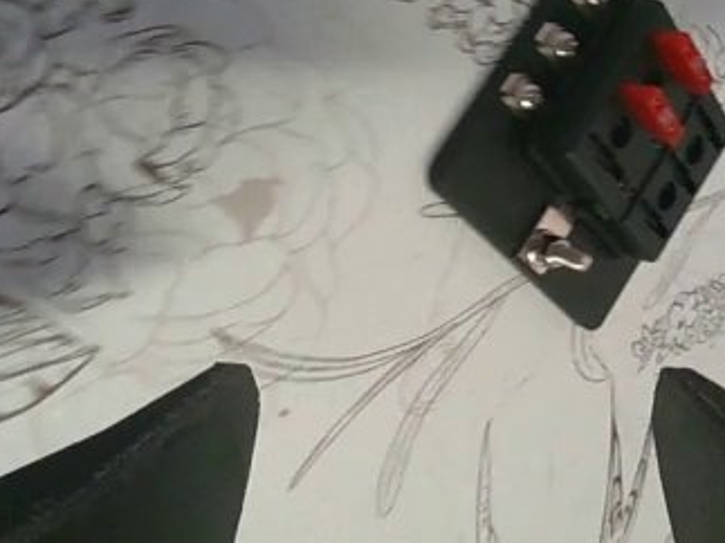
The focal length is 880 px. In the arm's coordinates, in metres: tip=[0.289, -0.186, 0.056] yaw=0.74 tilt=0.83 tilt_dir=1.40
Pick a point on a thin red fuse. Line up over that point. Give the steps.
Thin red fuse: at (645, 99)
Spot straight below the gripper: (266, 287)
Offset right in the image ≈ 0.087 m
Offset up in the image ≈ 0.032 m
Image right, in the arm's axes = (cos(yaw), sin(yaw)) = (cos(0.74), sin(0.74)) = (0.738, 0.674)
Image up, in the arm's axes = (-sin(yaw), cos(yaw)) = (-0.674, 0.738)
Move = offset right × image right + offset up × image up = 0.087 × (0.738, 0.674) + 0.032 × (-0.674, 0.738) = (0.043, 0.082) m
New position = tip + move = (0.289, -0.186) + (0.043, 0.082) = (0.332, -0.104) m
Distance to move = √(0.043² + 0.082²) = 0.093 m
Lined up before the move (within 0.02 m)? 0.093 ≥ 0.02, so no
